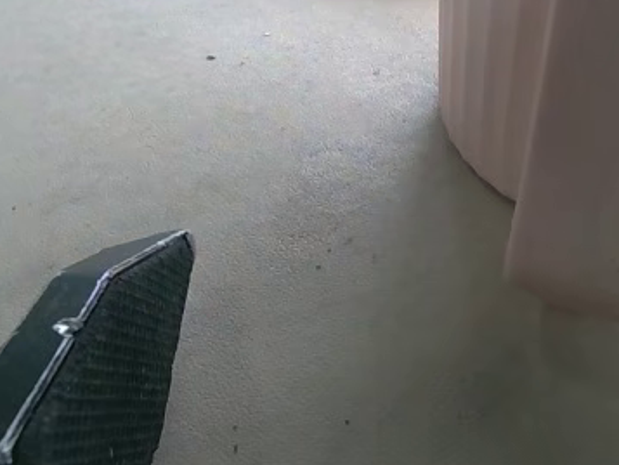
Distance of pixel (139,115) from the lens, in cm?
14.9 centimeters

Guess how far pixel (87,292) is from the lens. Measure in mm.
76 millimeters

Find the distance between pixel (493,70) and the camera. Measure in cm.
9.3 centimeters

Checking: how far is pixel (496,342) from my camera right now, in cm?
10.3 centimeters

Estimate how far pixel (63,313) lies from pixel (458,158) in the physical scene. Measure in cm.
8.2 centimeters

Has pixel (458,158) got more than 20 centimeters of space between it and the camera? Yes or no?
no

